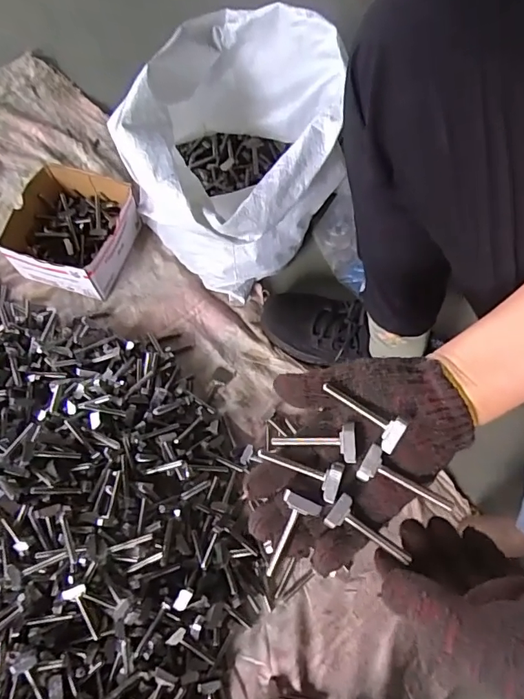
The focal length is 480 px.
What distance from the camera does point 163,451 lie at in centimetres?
56.8

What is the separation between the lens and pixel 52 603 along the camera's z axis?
1.590ft

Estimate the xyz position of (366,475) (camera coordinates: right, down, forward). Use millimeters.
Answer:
(68, 83, 314)

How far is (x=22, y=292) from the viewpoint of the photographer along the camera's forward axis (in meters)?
0.687

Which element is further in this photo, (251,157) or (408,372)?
(251,157)

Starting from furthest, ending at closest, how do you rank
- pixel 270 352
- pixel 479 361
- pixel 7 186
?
1. pixel 7 186
2. pixel 270 352
3. pixel 479 361

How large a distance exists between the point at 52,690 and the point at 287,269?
0.566 meters

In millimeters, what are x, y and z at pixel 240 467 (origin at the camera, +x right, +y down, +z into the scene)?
(-27, 144, 581)

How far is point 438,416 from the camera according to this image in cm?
30.9

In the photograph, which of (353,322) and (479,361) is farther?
(353,322)

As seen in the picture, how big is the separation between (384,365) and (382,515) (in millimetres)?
100

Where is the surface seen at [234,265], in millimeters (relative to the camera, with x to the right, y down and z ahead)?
(-38, -113, 655)

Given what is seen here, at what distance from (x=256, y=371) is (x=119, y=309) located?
0.216 metres

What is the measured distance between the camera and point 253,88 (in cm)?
60.3

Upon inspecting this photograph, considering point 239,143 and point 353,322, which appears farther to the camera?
point 239,143

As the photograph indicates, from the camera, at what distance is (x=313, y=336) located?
23.69 inches

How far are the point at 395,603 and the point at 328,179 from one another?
19.02 inches

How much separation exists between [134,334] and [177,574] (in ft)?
1.049

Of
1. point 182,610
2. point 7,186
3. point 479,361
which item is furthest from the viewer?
point 7,186

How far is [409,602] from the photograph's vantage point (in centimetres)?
26.9

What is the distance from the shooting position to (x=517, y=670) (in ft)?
0.758

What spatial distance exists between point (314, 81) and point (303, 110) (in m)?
0.032

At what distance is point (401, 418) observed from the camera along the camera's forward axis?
314 mm
